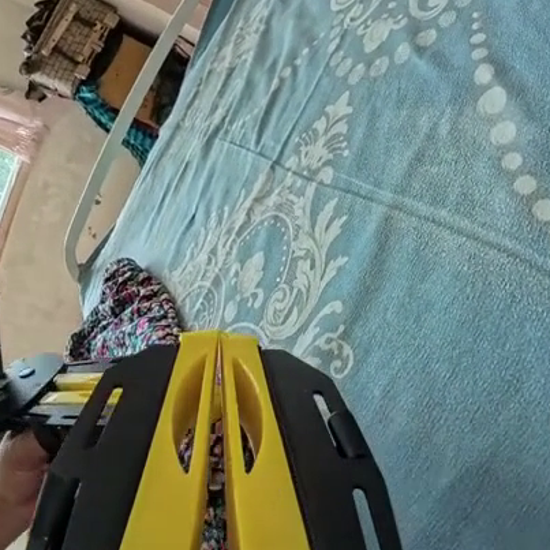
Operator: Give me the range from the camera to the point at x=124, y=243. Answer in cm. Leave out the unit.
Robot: 86.9
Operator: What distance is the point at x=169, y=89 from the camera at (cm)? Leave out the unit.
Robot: 246.5
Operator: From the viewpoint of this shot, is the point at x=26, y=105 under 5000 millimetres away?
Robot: yes
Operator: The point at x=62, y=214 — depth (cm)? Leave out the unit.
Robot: 328.5
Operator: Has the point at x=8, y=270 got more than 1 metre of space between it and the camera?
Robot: yes
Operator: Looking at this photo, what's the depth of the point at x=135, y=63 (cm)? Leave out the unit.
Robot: 239.0
